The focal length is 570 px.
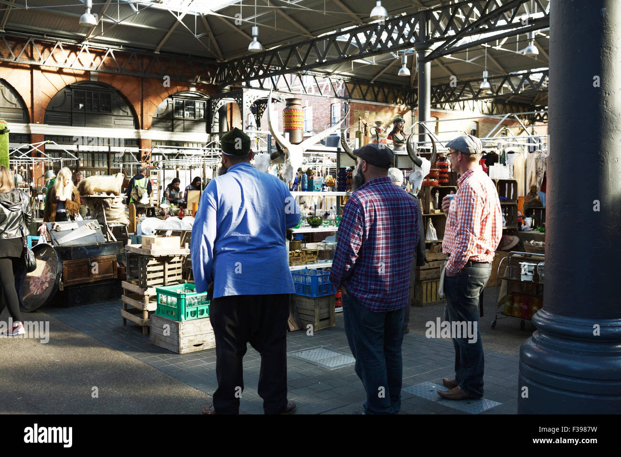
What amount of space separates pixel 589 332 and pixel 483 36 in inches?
906

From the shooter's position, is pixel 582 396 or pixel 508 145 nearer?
pixel 582 396

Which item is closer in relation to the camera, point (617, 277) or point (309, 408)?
point (617, 277)

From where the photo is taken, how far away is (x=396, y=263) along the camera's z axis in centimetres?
360

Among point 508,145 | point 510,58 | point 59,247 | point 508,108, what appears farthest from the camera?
point 508,108

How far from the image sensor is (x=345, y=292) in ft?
12.0

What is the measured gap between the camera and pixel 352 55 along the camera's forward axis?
1800cm

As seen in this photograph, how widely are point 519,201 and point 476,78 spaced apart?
15697 millimetres

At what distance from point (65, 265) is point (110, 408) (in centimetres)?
418

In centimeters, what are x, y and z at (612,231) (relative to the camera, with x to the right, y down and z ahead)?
(149, 2, 281)

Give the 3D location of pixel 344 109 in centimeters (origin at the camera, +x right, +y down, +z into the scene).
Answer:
(164, -570, 2738)

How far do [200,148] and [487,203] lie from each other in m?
15.8

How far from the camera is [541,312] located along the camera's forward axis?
2.98 metres

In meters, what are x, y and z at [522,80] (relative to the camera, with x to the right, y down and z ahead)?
(9.02, -6.29, 24.28)

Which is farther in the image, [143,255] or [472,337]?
[143,255]

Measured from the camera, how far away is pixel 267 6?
58.0 feet

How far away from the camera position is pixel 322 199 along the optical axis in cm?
1580

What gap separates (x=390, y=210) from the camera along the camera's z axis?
3562 mm

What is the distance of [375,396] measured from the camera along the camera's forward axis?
11.8ft

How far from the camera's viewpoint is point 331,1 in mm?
17469

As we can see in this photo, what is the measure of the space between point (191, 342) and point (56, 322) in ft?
7.62

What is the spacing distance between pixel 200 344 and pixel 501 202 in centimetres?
689

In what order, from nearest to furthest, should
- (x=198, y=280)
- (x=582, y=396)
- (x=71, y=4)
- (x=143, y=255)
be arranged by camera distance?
(x=582, y=396) → (x=198, y=280) → (x=143, y=255) → (x=71, y=4)
